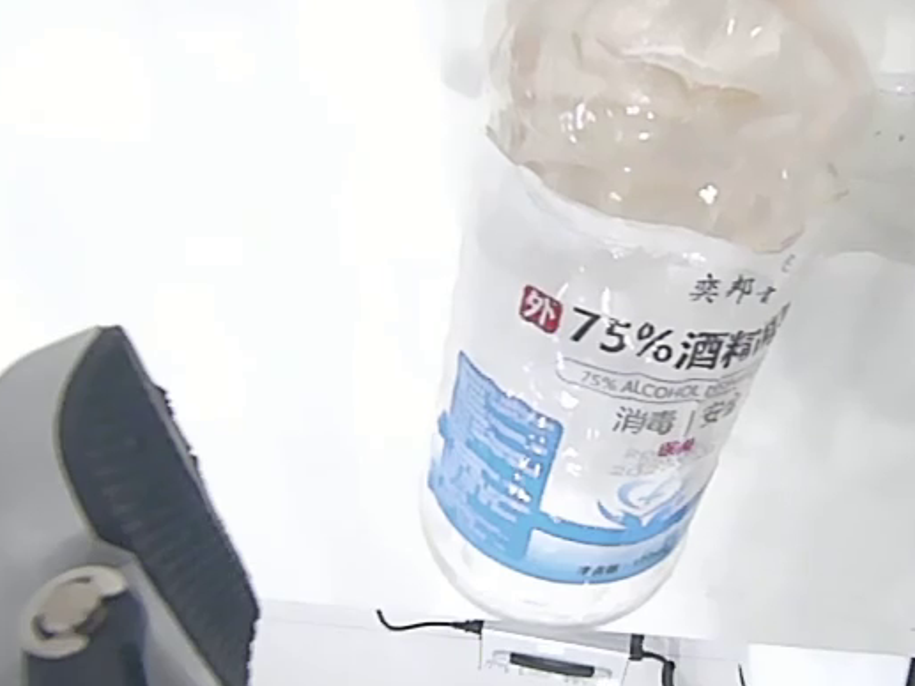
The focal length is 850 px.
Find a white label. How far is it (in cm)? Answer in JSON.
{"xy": [606, 347], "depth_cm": 14.1}
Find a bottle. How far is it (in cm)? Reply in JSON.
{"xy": [676, 80], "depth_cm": 12.5}
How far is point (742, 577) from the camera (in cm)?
28.1
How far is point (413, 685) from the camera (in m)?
1.59
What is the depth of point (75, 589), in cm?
8.5
